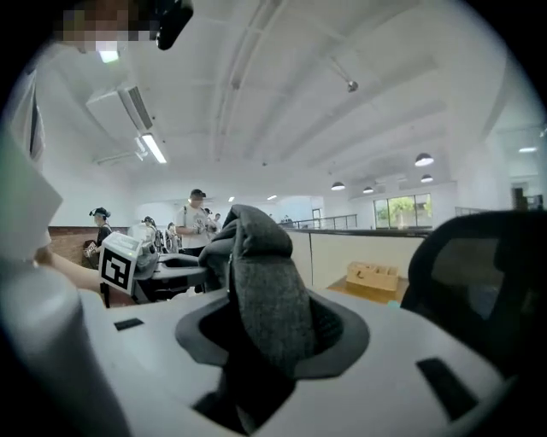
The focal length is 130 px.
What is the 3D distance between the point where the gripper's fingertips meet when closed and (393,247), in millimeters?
950

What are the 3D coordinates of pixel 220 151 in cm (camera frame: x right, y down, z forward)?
(-161.2, -202.4, 340.9)

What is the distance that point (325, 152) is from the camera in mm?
4379

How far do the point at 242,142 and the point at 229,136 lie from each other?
1.614 ft

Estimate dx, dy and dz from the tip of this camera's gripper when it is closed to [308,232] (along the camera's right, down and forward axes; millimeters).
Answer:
(369, 92, 1282)

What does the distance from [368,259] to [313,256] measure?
1.996 ft

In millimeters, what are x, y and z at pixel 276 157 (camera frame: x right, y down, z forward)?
(49, -2396, 4689)

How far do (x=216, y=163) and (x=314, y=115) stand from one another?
10.954 feet

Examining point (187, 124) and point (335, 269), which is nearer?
point (335, 269)

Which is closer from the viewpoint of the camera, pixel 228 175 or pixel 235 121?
pixel 235 121

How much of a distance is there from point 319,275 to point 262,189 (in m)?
3.972

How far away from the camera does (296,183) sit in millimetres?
5336

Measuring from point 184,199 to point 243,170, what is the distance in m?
2.214

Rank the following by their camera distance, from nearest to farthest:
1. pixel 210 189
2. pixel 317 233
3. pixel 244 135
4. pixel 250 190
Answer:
pixel 317 233 < pixel 244 135 < pixel 210 189 < pixel 250 190

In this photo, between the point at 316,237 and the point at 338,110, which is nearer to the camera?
the point at 316,237

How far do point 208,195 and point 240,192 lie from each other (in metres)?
1.072

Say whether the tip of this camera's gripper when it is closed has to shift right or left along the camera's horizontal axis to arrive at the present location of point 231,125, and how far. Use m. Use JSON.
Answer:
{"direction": "left", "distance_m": 1.003}

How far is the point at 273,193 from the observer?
493.4 centimetres

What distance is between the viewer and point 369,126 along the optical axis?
9.162 feet

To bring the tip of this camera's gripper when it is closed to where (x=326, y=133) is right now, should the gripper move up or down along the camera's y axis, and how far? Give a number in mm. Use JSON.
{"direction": "up", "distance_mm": 2676}

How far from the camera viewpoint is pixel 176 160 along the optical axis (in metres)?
3.309

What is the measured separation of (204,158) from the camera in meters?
3.689

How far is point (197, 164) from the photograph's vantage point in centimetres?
367.0

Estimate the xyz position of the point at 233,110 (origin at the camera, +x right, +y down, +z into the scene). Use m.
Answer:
(-0.815, -2.146, 2.026)

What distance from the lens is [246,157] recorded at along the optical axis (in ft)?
14.334

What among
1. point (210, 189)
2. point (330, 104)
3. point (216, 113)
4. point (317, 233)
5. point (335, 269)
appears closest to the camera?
point (335, 269)

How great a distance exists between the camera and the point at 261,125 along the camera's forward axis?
2894 millimetres
